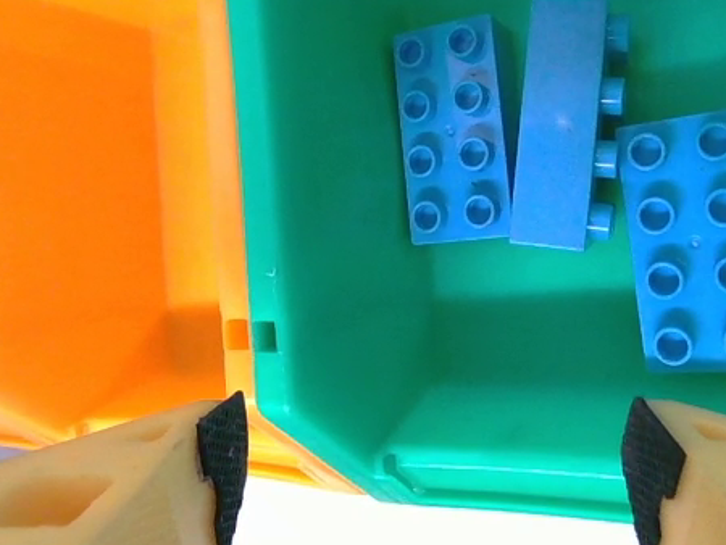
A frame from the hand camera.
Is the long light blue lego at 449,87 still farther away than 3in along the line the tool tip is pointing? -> Yes.
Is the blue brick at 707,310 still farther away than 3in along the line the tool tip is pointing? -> No.
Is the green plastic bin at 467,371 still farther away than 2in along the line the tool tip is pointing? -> Yes.
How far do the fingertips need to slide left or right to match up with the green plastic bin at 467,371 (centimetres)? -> 1.2cm right, more or less.
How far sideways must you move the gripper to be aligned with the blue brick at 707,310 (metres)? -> Looks like 0.067m right.
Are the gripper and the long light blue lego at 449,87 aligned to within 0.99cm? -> No.
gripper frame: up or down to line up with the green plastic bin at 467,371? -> It's down in the gripper's frame.
